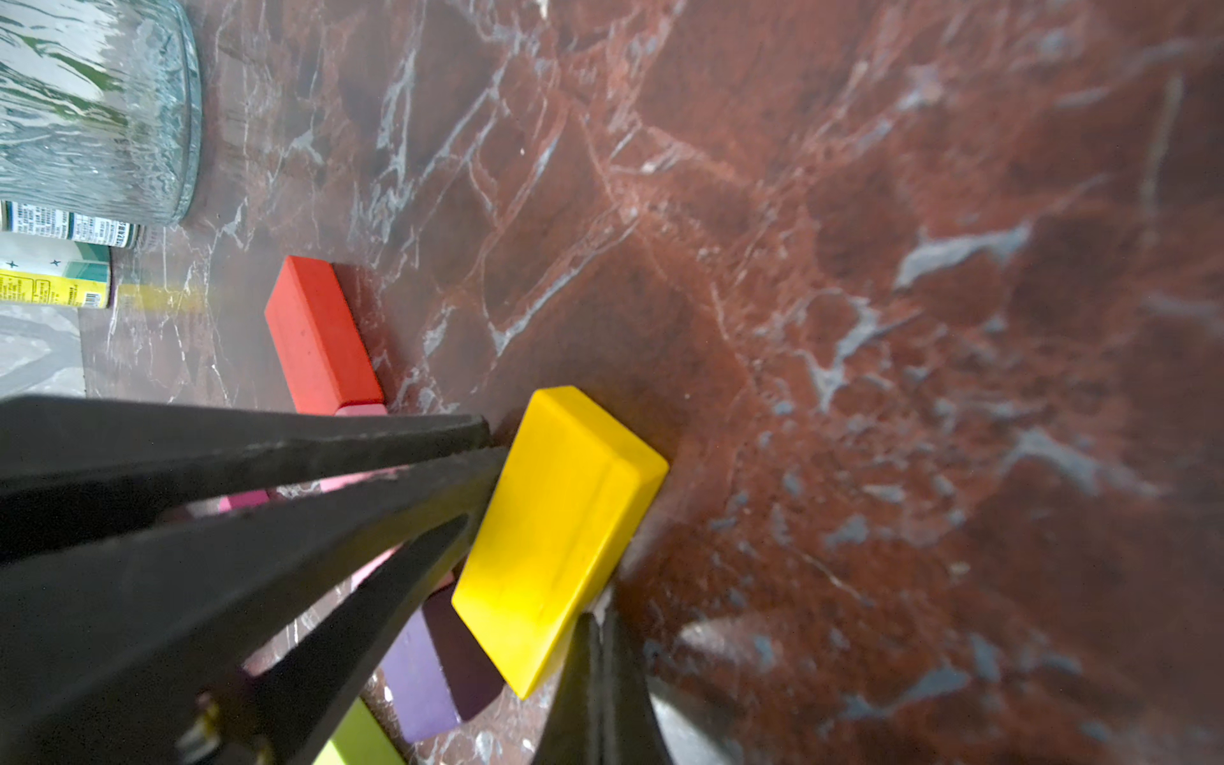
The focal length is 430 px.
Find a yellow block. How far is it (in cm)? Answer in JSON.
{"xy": [562, 530], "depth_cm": 8.7}
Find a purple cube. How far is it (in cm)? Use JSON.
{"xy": [431, 661], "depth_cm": 11.4}
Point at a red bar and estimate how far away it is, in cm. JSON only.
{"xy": [320, 339], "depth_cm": 14.1}
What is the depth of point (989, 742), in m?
0.06
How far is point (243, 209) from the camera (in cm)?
20.9
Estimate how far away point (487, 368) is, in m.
0.12
